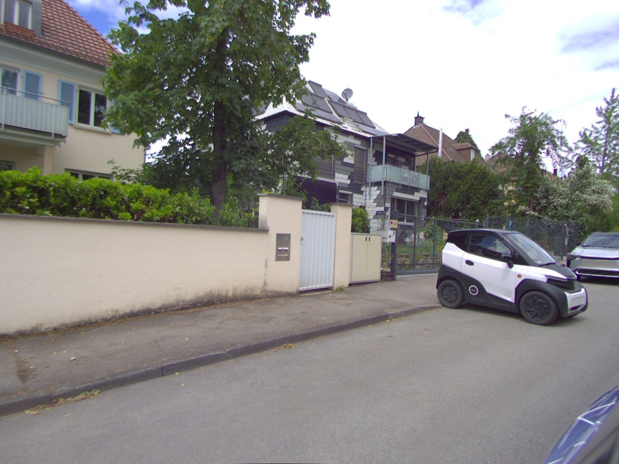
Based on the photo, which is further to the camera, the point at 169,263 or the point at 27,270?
the point at 169,263

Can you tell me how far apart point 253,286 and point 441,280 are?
3.89m

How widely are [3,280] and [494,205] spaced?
86.9ft

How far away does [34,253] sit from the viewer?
4664mm

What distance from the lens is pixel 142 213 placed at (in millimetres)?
6153

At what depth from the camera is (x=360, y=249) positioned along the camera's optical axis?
9230mm

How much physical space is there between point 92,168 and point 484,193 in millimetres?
23299

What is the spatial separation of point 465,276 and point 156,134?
6.51 m

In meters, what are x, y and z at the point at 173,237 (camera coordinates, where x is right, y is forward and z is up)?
(-2.15, 5.95, -0.08)

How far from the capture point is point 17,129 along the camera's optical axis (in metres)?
9.96

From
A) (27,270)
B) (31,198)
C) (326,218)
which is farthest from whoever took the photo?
(326,218)

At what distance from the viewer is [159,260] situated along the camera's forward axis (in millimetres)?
5815

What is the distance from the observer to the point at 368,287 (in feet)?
29.1

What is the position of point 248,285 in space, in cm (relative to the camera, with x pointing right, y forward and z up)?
(-112, 702, -94)

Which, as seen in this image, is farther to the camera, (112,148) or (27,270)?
(112,148)

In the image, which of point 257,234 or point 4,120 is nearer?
point 257,234

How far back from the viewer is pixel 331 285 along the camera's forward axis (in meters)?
8.78

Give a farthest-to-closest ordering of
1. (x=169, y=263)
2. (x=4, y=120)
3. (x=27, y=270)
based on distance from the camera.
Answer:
(x=4, y=120) > (x=169, y=263) > (x=27, y=270)

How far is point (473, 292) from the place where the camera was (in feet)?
24.9

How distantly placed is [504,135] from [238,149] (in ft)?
68.7

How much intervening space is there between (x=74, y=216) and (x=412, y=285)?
737cm

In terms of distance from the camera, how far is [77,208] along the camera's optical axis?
625cm

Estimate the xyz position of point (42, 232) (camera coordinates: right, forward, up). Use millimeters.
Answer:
(-3427, 4686, -7)
